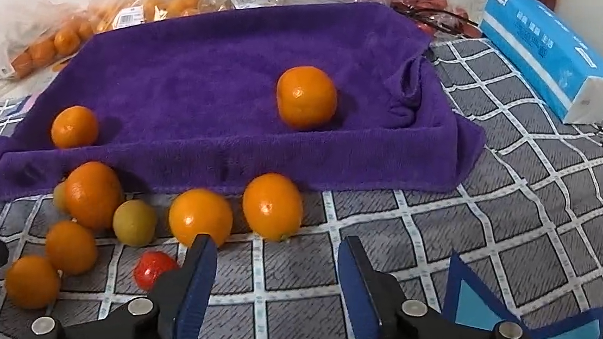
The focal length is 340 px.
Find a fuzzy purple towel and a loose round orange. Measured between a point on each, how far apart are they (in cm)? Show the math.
Fuzzy purple towel: at (216, 93), depth: about 27.2 cm
Loose round orange: at (272, 206), depth: about 16.5 cm
Gap across the image: about 9.1 cm
Depth gap = 27.2 - 16.5 = 10.7 cm
Straight-line distance = sqrt(gap across the image^2 + depth gap^2) = sqrt(9.1^2 + 10.7^2) = 14.0 cm
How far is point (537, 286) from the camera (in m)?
0.129
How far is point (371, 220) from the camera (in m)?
0.176
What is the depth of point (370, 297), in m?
0.079
